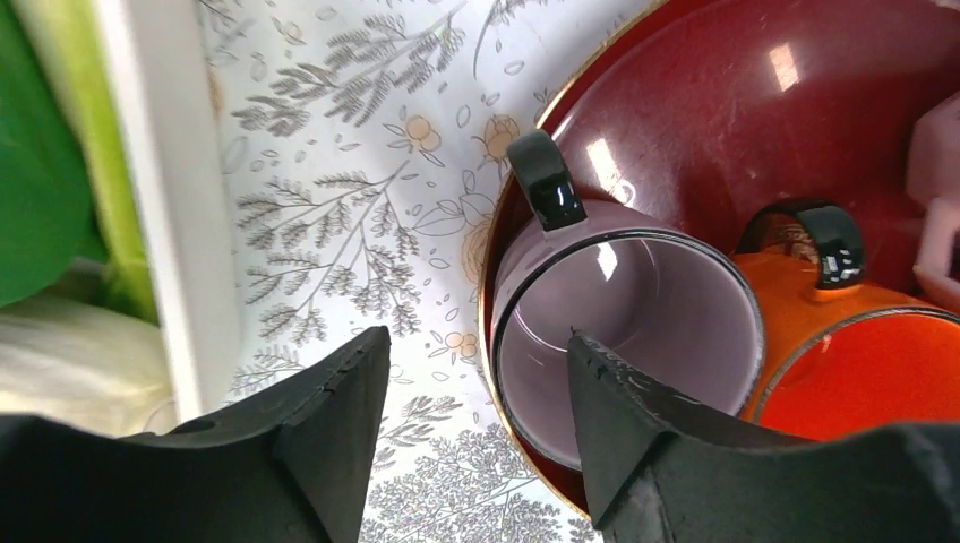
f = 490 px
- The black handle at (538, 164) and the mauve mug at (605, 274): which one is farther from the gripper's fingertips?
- The mauve mug.
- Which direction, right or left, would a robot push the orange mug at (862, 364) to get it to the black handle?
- Left.
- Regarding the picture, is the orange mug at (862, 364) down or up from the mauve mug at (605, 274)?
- Down.
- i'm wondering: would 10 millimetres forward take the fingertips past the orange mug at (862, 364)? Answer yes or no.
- No.
